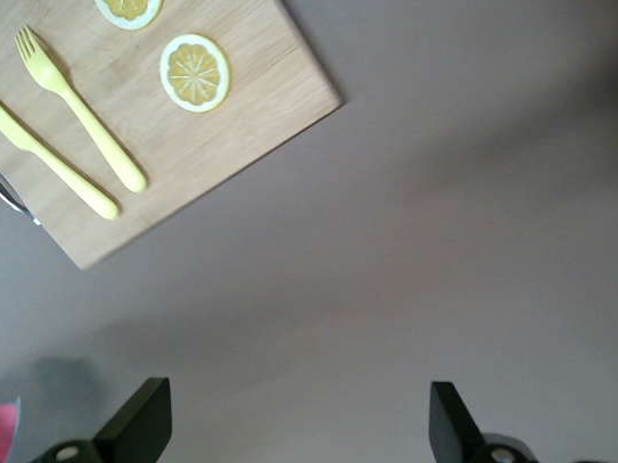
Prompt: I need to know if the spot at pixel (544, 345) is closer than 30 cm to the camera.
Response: Nope

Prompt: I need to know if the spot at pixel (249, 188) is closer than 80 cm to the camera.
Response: Yep

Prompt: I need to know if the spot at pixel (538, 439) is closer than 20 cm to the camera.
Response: Nope

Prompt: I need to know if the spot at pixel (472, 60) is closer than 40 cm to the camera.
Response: Yep

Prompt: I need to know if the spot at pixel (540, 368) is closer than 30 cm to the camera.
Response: Nope

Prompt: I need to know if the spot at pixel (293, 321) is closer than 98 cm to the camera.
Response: Yep

